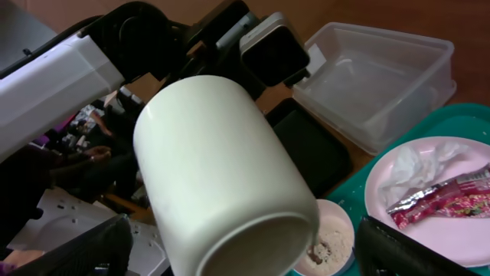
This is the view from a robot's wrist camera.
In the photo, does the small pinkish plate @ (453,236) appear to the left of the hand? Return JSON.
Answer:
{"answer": false}
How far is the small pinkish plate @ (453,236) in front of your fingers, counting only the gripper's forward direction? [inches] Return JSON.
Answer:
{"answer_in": 6.4}
